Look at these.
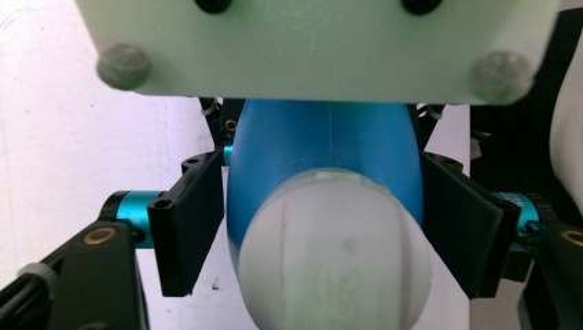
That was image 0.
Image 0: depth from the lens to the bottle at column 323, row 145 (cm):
8
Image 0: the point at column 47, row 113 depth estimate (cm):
31
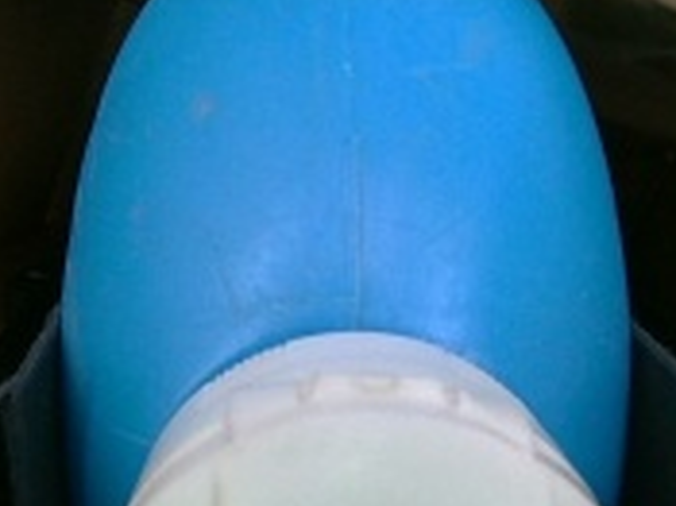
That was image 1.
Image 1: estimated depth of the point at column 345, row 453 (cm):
6
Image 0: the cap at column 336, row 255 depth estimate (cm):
6
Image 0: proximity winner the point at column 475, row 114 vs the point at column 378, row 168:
point at column 378, row 168
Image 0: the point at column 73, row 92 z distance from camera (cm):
31
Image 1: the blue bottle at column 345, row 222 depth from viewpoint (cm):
7
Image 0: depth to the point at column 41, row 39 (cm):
31
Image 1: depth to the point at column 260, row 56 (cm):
8
